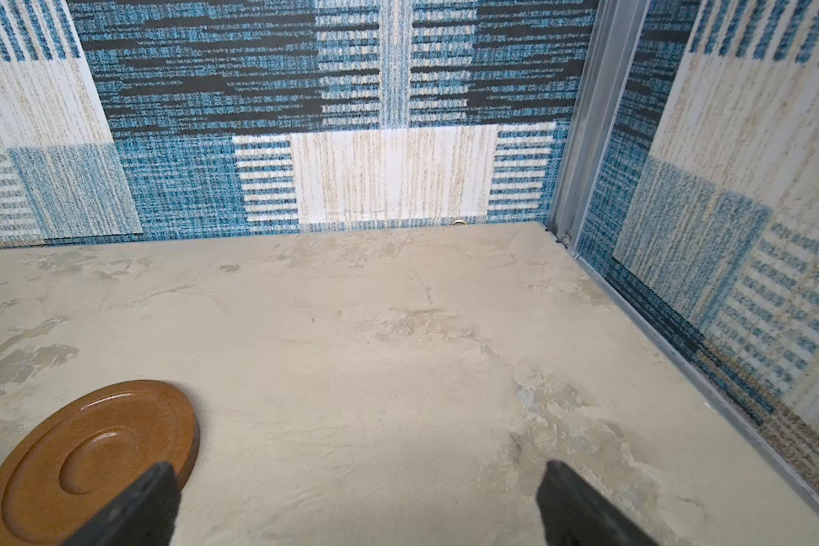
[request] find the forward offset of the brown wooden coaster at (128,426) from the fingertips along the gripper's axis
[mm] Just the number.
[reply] 113
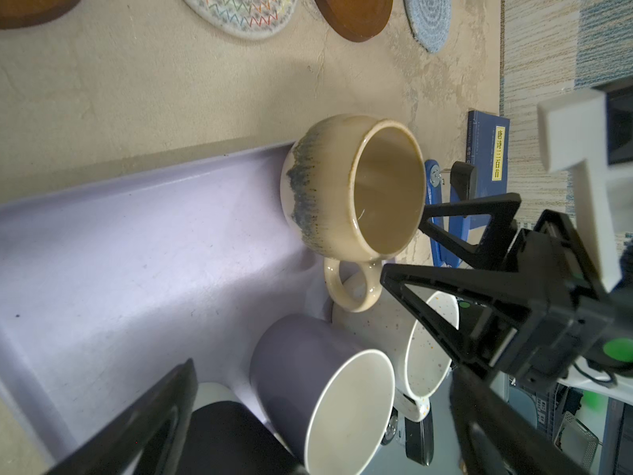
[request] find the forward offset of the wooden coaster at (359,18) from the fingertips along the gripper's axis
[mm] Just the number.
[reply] 234
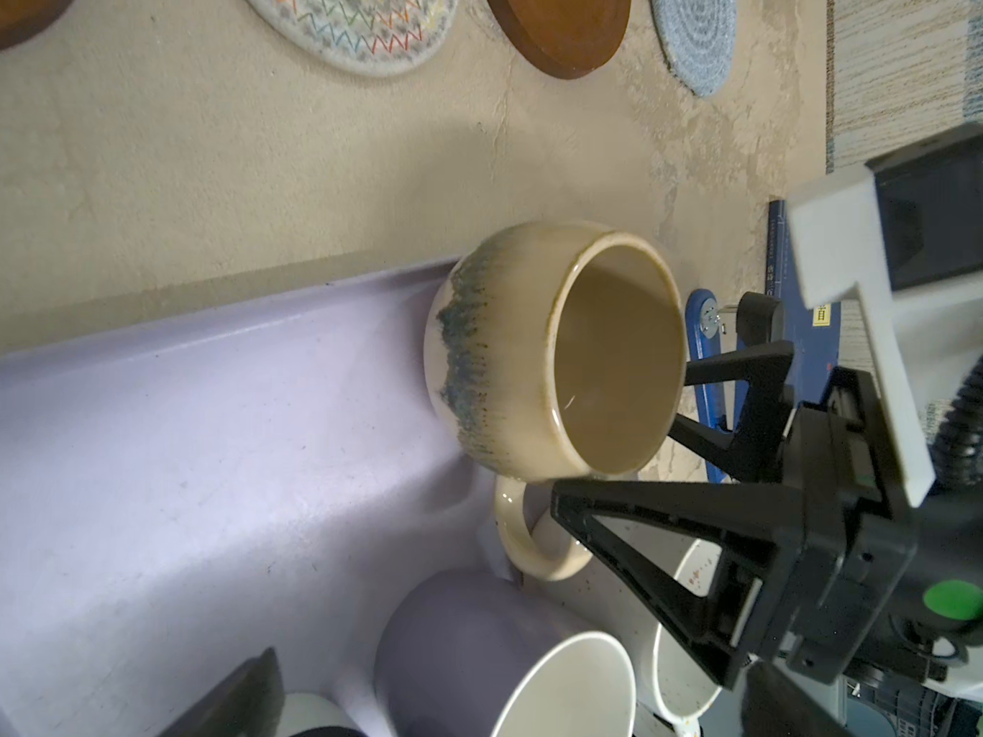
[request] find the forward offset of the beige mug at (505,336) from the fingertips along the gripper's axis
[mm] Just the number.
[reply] 88
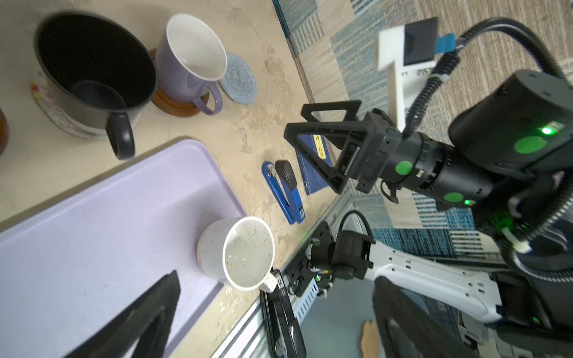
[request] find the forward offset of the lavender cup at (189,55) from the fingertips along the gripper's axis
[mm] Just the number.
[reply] 317
